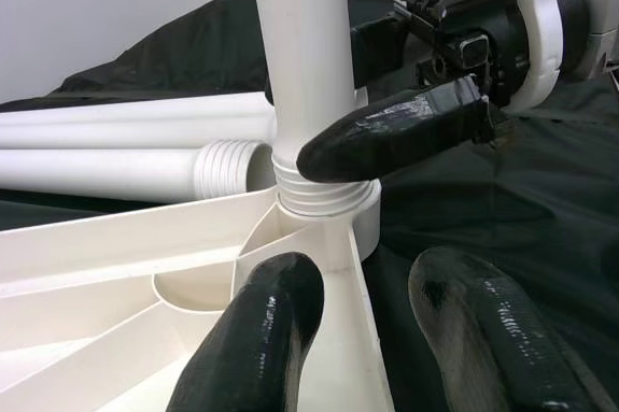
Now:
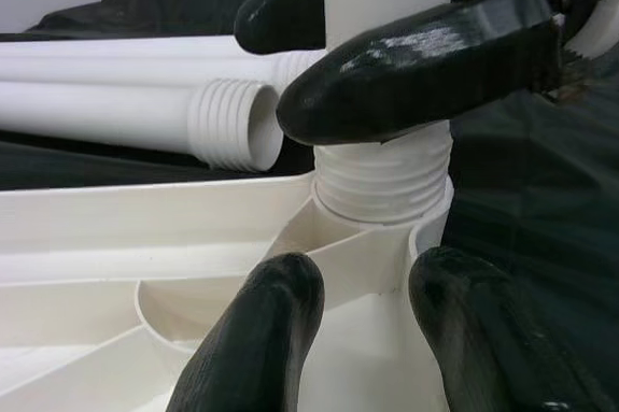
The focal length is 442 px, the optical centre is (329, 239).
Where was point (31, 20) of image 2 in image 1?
[54, 83]
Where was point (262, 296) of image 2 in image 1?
on the gripper
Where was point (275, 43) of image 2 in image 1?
moved
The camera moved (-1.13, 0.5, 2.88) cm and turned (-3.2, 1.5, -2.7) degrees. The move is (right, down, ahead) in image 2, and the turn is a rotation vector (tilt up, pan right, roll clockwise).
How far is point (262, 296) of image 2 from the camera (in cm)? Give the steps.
Match in image 1: it moves with the camera, so can't triangulate
Estimated depth: about 7.4 cm
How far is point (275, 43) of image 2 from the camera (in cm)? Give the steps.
Match in image 1: it moved, so can't triangulate
Estimated depth: about 16.3 cm
